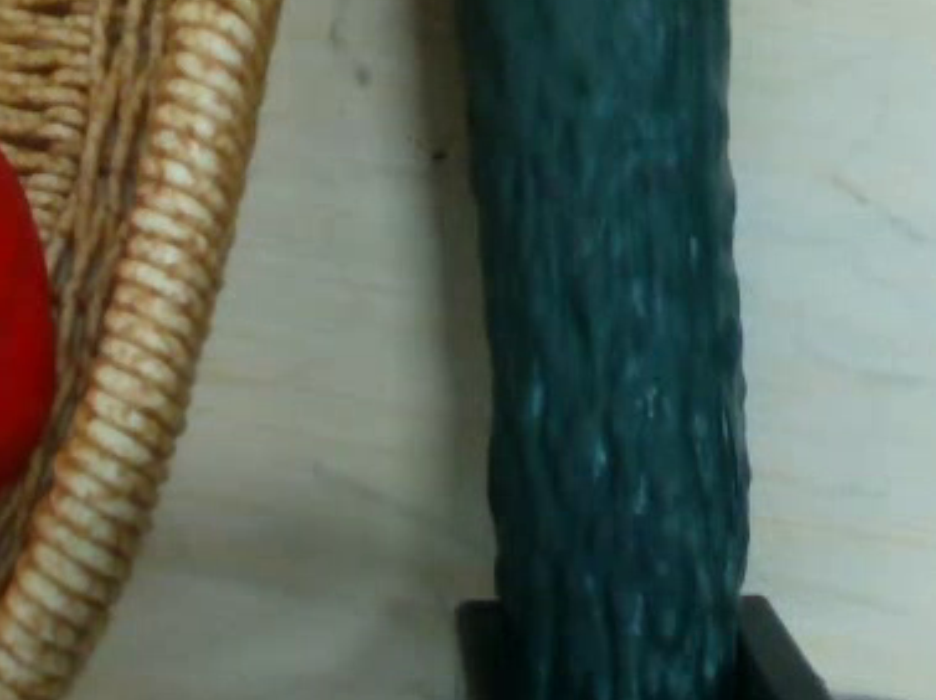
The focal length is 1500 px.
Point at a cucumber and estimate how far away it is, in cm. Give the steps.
Position in the image: (592, 21)
Opposite edges: (492, 421), (742, 410)
Size in the image = sqrt((742 - 492)**2 + (421 - 410)**2) = 250 px
True size ~ 3.1 cm
Distance from the camera = focal length * true size / size in the image = 1500 * 3.1 / 250 = 18.6 cm
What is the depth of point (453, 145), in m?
0.24
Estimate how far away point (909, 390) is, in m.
0.22
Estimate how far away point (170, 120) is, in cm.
15.9
